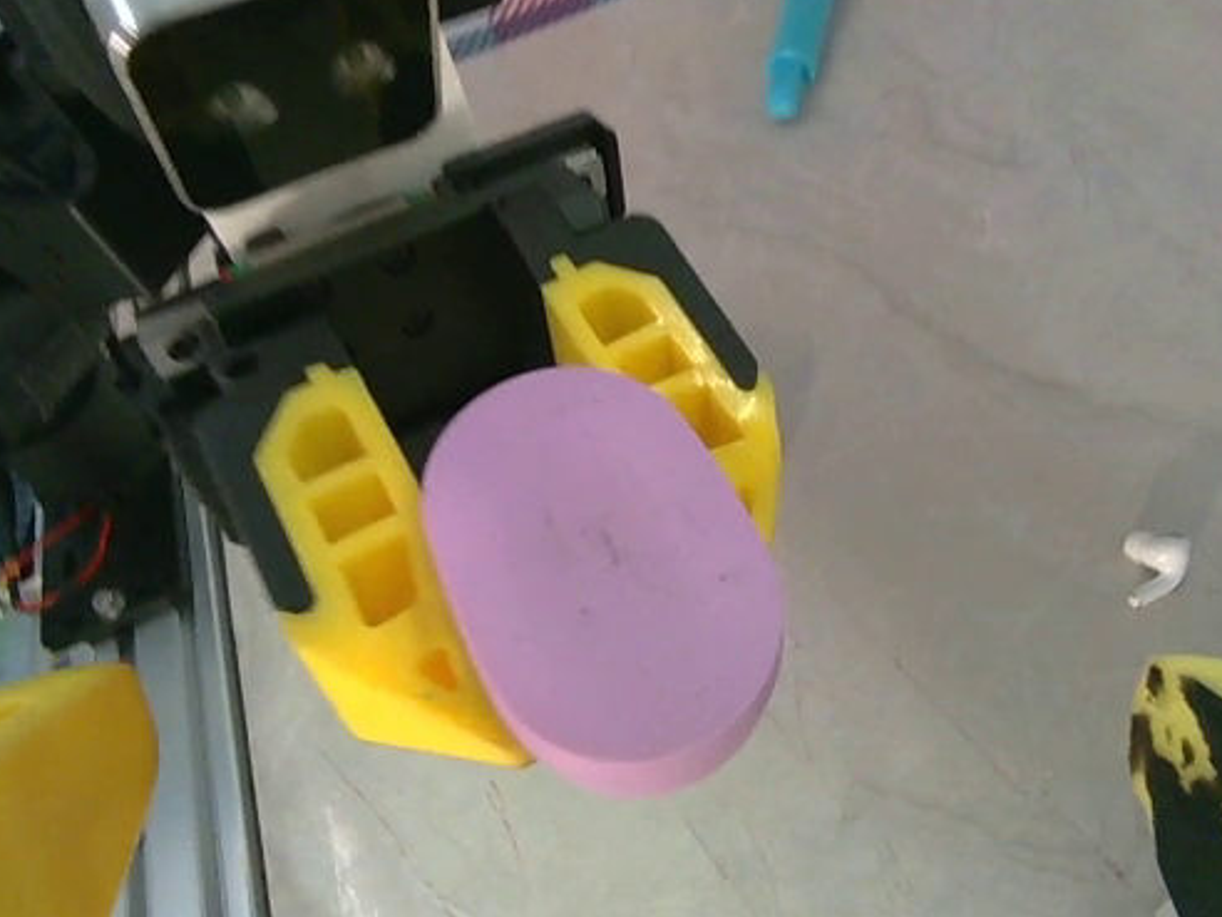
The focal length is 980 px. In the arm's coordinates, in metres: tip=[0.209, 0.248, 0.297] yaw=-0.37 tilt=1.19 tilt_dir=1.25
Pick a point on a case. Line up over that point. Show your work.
Case: at (602, 580)
Where the gripper would land: (670, 794)
Offset right in the image ≈ -0.007 m
Offset up in the image ≈ 0.025 m
Image right, in the arm's axes = (cos(yaw), sin(yaw)) = (cos(-0.37), sin(-0.37)) = (0.932, -0.362)
Image up, in the arm's axes = (-sin(yaw), cos(yaw)) = (0.362, 0.932)
Move = offset right × image right + offset up × image up = -0.007 × (0.932, -0.362) + 0.025 × (0.362, 0.932) = (0.003, 0.026) m
New position = tip + move = (0.209, 0.248) + (0.003, 0.026) = (0.212, 0.274) m
Length of the move = √(0.003² + 0.026²) = 0.026 m
Already lined up (within 0.02 m)? 0.026 ≥ 0.02, so no
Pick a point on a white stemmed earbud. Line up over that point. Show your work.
White stemmed earbud: at (1156, 562)
Where the gripper would land: (670, 794)
Offset right in the image ≈ 0.164 m
Offset up in the image ≈ 0.150 m
Image right, in the arm's axes = (cos(yaw), sin(yaw)) = (cos(-0.37), sin(-0.37)) = (0.932, -0.362)
Image up, in the arm's axes = (-sin(yaw), cos(yaw)) = (0.362, 0.932)
Move = offset right × image right + offset up × image up = 0.164 × (0.932, -0.362) + 0.150 × (0.362, 0.932) = (0.207, 0.080) m
New position = tip + move = (0.209, 0.248) + (0.207, 0.080) = (0.416, 0.328) m
Length of the move = √(0.207² + 0.080²) = 0.222 m
Already lined up (within 0.02 m)? 0.222 ≥ 0.02, so no
